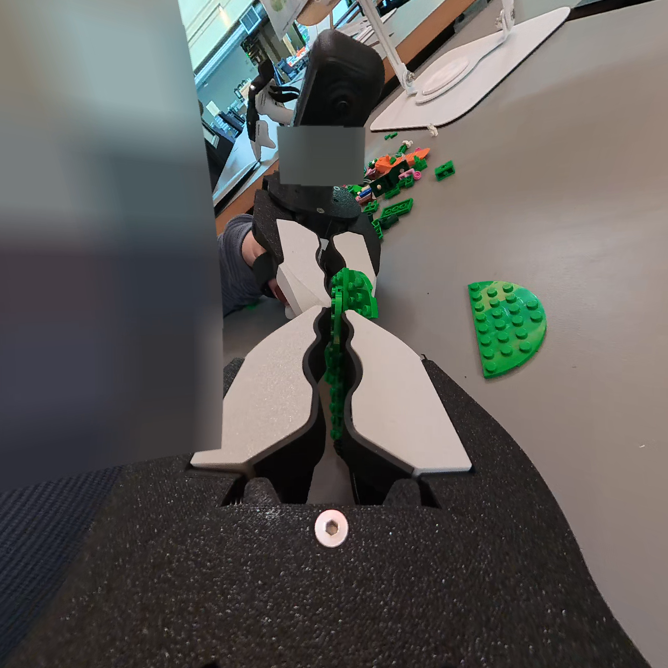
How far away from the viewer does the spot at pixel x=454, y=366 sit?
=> 15.6 centimeters
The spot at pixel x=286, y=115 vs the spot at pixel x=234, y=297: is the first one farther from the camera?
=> yes
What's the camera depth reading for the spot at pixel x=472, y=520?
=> 5.4 centimeters
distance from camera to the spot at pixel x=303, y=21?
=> 39.0 centimeters
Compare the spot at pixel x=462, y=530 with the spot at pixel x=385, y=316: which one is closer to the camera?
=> the spot at pixel x=462, y=530
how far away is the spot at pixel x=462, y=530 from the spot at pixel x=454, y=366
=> 11.6 centimeters
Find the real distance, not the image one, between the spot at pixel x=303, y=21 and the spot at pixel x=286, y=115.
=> 21.5 centimeters
